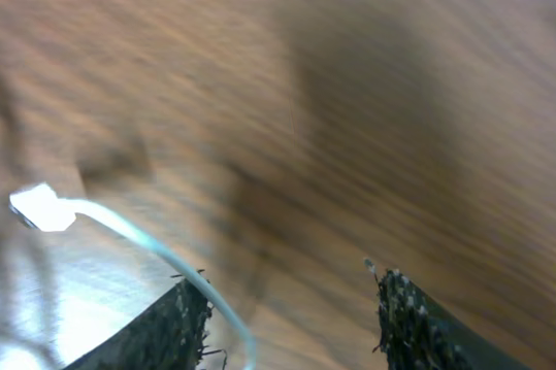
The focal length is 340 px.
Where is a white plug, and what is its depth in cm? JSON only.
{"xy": [35, 203], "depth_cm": 13.4}
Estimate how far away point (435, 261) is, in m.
0.176
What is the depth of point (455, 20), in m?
0.195
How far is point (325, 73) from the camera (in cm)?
17.1
